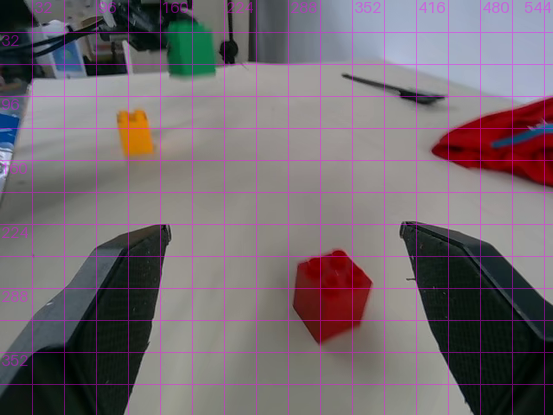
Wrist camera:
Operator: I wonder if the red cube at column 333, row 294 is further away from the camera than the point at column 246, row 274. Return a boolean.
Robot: False
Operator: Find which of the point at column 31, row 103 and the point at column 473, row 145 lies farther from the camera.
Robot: The point at column 31, row 103
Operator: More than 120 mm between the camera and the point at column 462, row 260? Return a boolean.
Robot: False
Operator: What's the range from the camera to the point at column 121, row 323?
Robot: Roughly 69 mm
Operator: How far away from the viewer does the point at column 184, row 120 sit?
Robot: Roughly 455 mm
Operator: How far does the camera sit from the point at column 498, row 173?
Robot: Roughly 373 mm
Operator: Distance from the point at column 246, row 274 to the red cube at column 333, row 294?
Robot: Roughly 76 mm
